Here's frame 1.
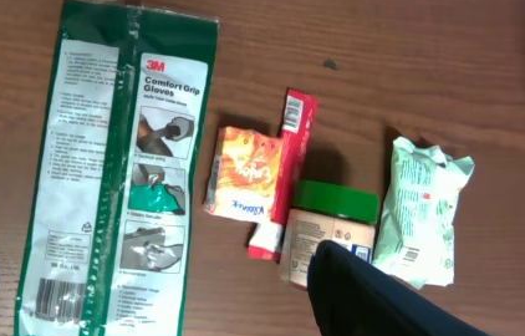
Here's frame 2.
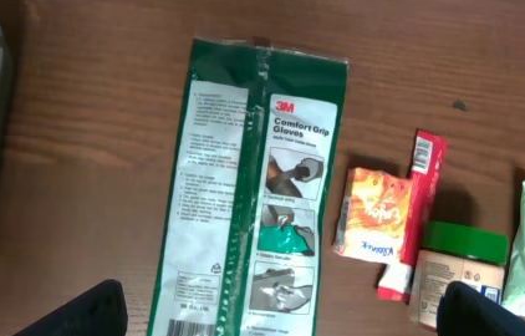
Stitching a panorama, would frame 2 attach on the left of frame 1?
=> yes
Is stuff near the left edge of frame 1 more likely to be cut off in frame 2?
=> no
